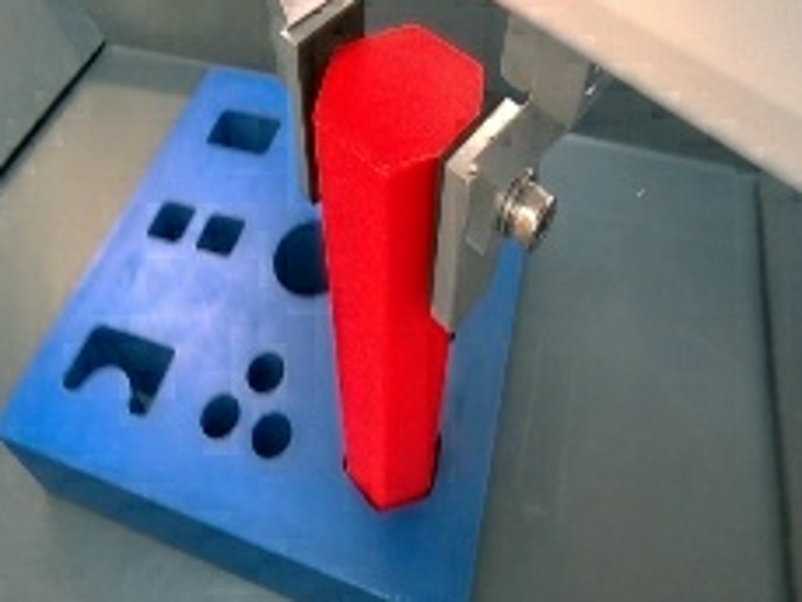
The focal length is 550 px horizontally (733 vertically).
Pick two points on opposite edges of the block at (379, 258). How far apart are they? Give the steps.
Actual size ≈ 13.0 cm
Opposite edges: (352, 477), (409, 29)
Size in pixels = sqrt((409 - 352)^2 + (477 - 29)^2) = 452 px
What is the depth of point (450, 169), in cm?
10.3
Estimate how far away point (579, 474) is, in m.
0.276
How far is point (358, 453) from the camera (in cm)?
19.3
